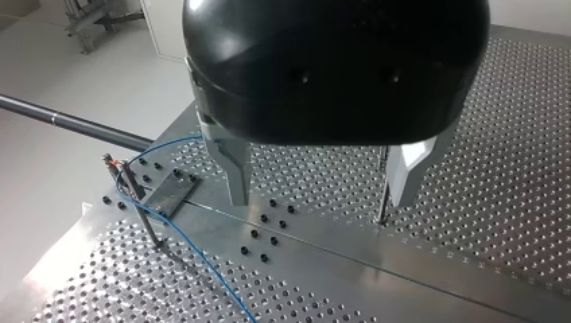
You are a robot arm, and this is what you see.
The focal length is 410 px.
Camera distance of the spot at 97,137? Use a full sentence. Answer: The range from the camera to the spot at 97,137 is 806 mm.
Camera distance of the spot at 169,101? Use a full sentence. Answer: The range from the camera to the spot at 169,101 is 1956 mm.
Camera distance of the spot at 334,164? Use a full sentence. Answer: The range from the camera to the spot at 334,164 is 671 mm.
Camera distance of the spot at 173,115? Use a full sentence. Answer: The range from the camera to the spot at 173,115 is 1886 mm.
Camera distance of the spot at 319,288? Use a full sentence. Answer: The range from the camera to the spot at 319,288 is 522 mm.
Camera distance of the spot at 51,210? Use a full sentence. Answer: The range from the camera to the spot at 51,210 is 1543 mm.
